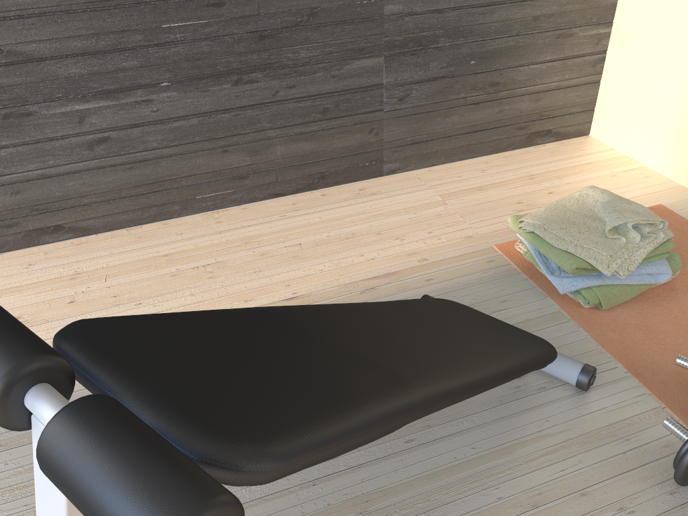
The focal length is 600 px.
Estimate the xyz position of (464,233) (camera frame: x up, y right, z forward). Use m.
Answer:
(0.09, 0.43, 2.10)

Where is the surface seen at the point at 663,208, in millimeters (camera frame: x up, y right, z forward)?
(182, 1176, 2194)

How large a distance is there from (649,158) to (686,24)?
1.73ft

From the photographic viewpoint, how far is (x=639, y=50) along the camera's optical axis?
239 cm

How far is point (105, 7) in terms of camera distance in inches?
71.5

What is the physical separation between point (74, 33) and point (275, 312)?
1340 millimetres

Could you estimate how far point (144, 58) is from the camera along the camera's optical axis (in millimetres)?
1924

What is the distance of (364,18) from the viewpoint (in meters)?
2.11

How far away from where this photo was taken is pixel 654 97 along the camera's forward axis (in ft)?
7.77

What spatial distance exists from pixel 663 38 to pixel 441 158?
939 millimetres

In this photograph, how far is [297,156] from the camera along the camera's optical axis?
90.5 inches

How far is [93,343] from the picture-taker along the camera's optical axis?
67cm

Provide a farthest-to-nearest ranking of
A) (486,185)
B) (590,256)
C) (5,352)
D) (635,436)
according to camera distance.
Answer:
(486,185) → (590,256) → (635,436) → (5,352)

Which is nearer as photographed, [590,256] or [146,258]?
[590,256]

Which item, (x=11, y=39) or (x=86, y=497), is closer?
(x=86, y=497)

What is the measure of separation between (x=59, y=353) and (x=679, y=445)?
132 centimetres

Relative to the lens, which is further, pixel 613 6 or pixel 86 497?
pixel 613 6

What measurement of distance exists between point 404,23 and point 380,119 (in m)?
0.37

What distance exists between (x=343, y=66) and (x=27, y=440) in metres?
1.55

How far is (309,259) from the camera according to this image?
2.00m

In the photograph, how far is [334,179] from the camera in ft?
7.92

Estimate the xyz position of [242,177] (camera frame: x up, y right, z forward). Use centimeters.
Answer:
(31, -39, 227)

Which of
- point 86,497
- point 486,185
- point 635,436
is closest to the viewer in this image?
point 86,497
